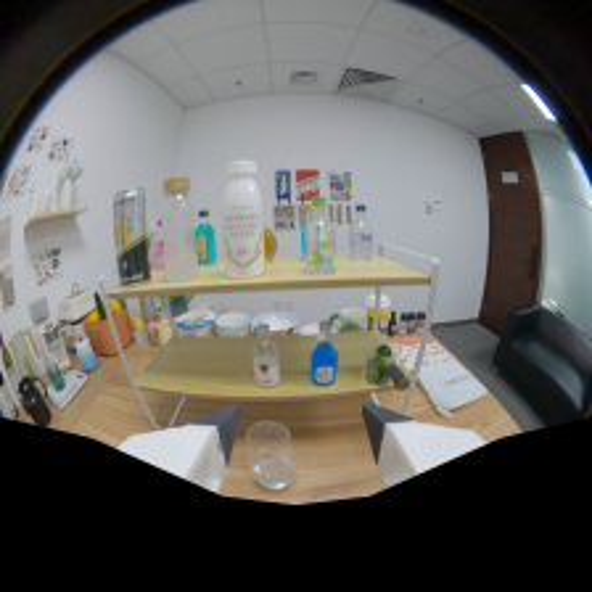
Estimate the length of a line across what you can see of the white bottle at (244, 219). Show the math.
Actual span ~ 4.1 cm
Endpoints: (225, 219), (260, 219)
Apparent span = 260 - 225 = 35 px
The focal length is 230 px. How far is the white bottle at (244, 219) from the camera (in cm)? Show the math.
Distance from the camera = focal length * actual span / apparent span = 230 * 4.1 / 35 = 26.9 cm
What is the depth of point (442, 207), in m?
1.948
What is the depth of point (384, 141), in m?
1.743
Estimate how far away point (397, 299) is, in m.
2.236
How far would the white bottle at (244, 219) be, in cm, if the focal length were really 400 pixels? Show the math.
Distance from the camera = focal length * actual span / apparent span = 400 * 4.1 / 35 = 46.9 cm
